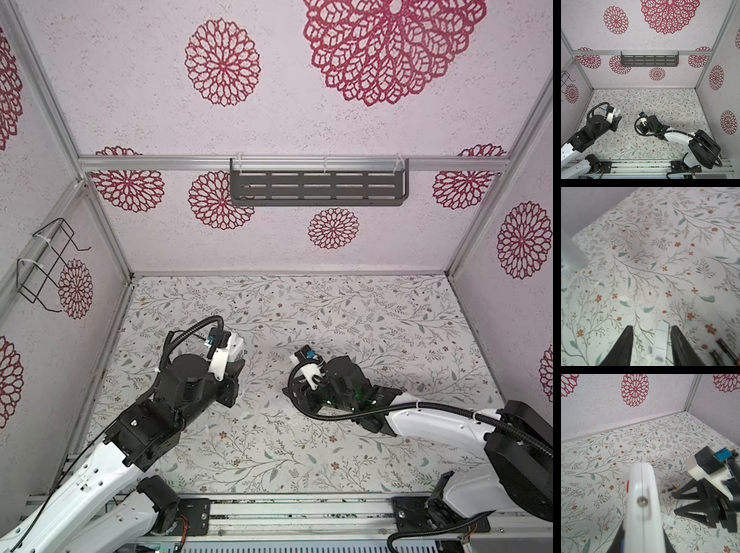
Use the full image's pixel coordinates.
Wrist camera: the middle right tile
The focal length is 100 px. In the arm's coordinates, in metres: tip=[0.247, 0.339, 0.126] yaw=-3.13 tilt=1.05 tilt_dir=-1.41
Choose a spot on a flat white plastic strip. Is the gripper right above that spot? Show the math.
Flat white plastic strip: pixel (661, 338)
Going straight down, the gripper lands at: (666, 336)
Error right in the picture ≈ -0.010 m
Error up in the picture ≈ -0.004 m
Picture right, in the arm's axes = (cos(yaw), sin(yaw)) = (cos(-3.13), sin(-3.13)) = (-1.000, -0.012)
Picture up, in the arm's axes = (-sin(yaw), cos(yaw)) = (0.012, -1.000)
Move = error right * picture right + error up * picture up = -0.010 * (-1.000, -0.012) + (-0.004) * (0.012, -1.000) = (0.010, 0.004) m
Target = tip + move = (0.247, 0.339) + (0.010, 0.004) = (0.257, 0.343) m
Length of the move = sqrt(0.010^2 + 0.004^2) = 0.011 m
Lined up (within 0.02 m)? 0.011 < 0.02, so yes
